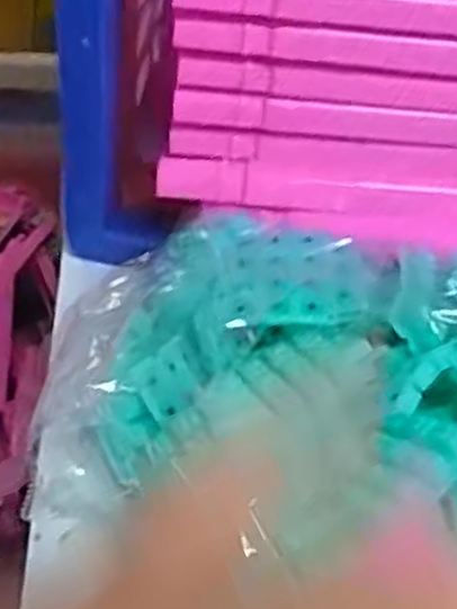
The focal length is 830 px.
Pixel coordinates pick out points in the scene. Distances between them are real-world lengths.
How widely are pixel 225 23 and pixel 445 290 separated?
147 mm

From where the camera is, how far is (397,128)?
0.392 m

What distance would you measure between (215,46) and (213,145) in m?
0.050

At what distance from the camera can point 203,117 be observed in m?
0.396

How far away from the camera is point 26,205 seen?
39.25 inches

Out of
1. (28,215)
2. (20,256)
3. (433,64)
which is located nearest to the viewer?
(433,64)

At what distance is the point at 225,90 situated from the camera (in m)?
0.387

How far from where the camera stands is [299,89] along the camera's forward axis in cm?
38.5

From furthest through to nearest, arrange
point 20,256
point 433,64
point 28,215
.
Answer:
1. point 28,215
2. point 20,256
3. point 433,64

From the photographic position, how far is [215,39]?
372mm

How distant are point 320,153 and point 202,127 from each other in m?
0.057

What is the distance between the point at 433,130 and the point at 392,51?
0.136 feet

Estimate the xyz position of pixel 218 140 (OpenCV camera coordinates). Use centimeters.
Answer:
(-0.5, -7.9, 40.7)

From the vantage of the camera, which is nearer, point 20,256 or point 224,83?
point 224,83

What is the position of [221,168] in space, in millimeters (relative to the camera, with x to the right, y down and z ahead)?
(-4, -65, 406)

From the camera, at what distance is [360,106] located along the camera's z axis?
1.273ft

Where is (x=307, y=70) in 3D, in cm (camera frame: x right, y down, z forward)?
(3.4, -10.3, 38.0)

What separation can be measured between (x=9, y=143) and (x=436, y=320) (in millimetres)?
864

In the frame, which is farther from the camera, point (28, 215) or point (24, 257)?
point (28, 215)

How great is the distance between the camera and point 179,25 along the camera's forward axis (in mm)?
367

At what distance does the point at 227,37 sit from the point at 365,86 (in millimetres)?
65

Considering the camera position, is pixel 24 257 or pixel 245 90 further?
pixel 24 257

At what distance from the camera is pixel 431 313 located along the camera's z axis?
13.62 inches
